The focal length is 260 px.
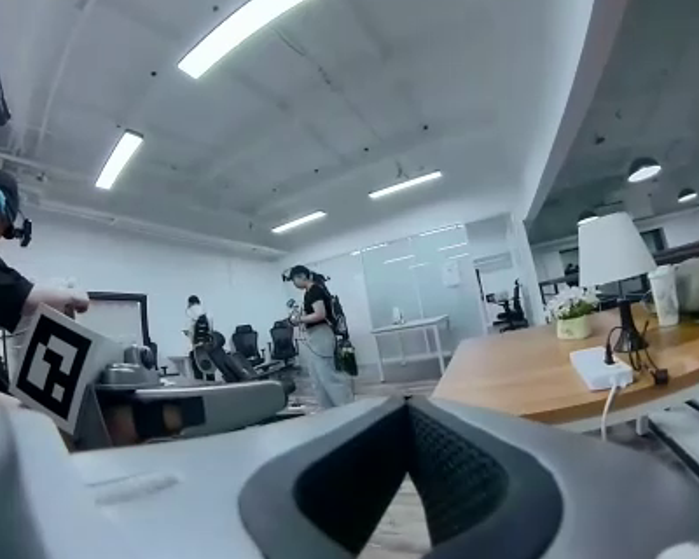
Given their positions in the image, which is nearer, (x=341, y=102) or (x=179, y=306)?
(x=341, y=102)

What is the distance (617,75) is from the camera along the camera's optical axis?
159.6 cm

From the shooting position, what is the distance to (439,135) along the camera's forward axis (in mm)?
3789

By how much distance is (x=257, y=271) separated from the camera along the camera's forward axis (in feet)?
19.679

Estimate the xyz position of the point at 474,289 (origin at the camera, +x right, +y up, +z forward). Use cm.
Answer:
(209.2, -17.8, 411.8)

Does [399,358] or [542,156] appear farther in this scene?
[399,358]

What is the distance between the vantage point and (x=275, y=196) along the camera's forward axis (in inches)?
214.46

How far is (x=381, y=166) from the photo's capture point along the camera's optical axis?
14.783 feet

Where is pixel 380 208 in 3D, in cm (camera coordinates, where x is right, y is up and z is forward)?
(58.4, 141.8, 515.6)

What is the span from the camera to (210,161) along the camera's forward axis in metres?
4.030

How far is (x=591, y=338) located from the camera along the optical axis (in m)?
0.650

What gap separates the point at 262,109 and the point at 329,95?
0.893m

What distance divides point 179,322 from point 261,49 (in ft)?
13.815

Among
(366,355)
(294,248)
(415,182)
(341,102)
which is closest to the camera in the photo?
(341,102)

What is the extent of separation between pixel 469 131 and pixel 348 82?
2151mm

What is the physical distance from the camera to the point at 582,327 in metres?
0.685

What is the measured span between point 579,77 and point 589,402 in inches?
72.89

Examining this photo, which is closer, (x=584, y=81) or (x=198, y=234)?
(x=584, y=81)

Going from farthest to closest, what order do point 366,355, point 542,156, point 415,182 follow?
point 366,355 > point 415,182 > point 542,156

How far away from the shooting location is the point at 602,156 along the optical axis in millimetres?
3148

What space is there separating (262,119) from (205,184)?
2045mm

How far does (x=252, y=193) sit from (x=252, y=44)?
10.572ft

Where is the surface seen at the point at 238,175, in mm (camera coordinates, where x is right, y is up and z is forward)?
(-2042, 1825, 4557)
